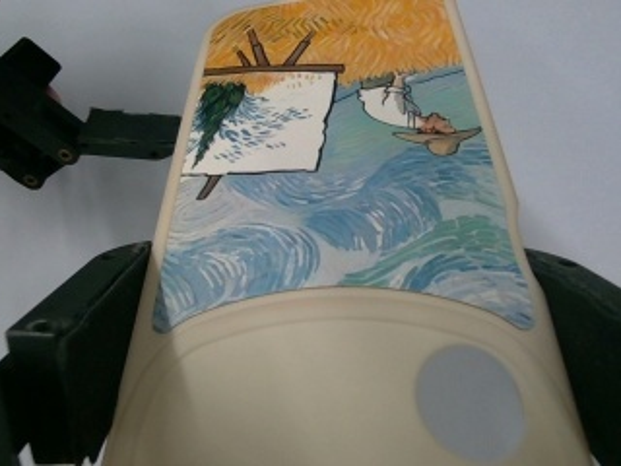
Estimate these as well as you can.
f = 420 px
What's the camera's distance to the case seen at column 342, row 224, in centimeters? 7.9 cm
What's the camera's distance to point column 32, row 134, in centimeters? 15.5 cm
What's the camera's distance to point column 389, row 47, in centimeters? 10.1 cm
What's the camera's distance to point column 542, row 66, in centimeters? 24.4 cm
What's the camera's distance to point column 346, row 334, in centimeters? 6.9 cm
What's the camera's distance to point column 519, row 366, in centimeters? 6.6 cm
